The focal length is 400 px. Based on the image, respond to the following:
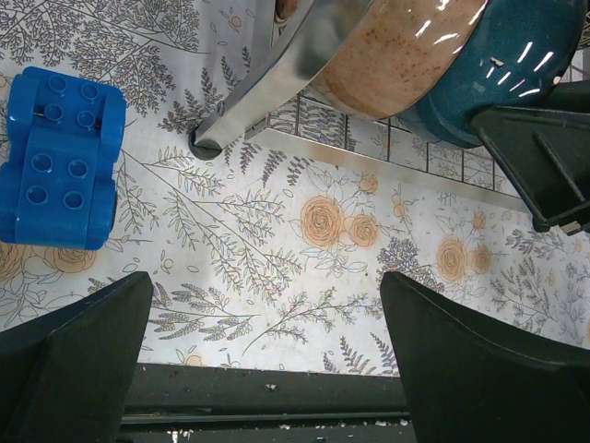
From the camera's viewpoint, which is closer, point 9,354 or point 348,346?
point 9,354

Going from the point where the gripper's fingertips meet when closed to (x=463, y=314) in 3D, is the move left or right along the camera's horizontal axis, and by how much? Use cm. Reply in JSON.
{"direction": "right", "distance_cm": 5.2}

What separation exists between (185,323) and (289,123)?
16.2cm

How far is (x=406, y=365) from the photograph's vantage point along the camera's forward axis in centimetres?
12.5

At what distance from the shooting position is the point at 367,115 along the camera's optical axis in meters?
0.219

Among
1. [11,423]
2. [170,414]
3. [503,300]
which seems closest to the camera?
[11,423]

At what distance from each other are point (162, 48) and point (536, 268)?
427mm

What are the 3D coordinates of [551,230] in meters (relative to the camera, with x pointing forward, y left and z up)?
(0.459, -0.289, -0.010)

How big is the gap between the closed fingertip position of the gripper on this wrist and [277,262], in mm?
139

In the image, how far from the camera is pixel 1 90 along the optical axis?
0.211 meters

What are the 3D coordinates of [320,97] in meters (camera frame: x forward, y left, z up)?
(0.230, -0.014, 0.072)

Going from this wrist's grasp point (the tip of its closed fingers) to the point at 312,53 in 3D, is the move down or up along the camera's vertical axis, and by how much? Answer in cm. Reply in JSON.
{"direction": "up", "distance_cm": 8.2}

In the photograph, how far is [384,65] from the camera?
0.607ft

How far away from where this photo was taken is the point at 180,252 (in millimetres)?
253

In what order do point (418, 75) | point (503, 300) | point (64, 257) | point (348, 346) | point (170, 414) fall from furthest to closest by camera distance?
1. point (503, 300)
2. point (348, 346)
3. point (170, 414)
4. point (64, 257)
5. point (418, 75)

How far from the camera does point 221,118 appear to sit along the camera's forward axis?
209 millimetres

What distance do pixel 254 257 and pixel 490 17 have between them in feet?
0.641

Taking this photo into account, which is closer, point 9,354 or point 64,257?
point 9,354

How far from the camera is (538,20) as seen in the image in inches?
7.97

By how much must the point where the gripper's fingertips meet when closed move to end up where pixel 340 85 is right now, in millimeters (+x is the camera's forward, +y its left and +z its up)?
(54, -33, 89)

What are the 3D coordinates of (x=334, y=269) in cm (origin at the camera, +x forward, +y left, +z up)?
(31.1, -3.0, -3.8)

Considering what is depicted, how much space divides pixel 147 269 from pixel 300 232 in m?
0.114

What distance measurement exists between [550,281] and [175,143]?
427 mm

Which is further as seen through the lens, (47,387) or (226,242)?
(226,242)

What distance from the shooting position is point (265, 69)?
158 millimetres

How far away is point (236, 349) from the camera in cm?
26.8

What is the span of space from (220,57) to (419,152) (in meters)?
0.194
